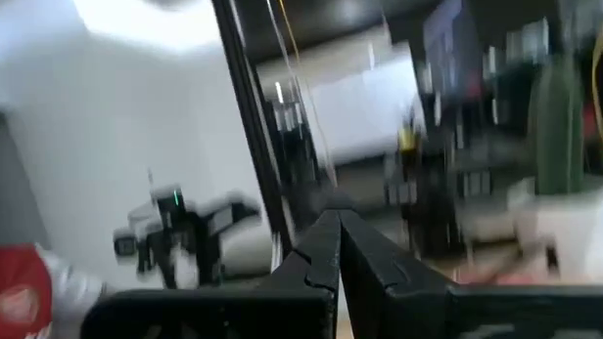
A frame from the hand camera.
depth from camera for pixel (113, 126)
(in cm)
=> Roughly 246.0 cm from the viewpoint.
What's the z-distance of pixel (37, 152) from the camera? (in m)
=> Roughly 2.347 m.
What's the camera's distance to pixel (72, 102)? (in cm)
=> It's roughly 237.8 cm from the lens.
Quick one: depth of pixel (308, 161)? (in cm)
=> It's 395.1 cm away.
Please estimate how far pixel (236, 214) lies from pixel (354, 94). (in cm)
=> 304.0 cm
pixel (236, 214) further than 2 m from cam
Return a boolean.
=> false
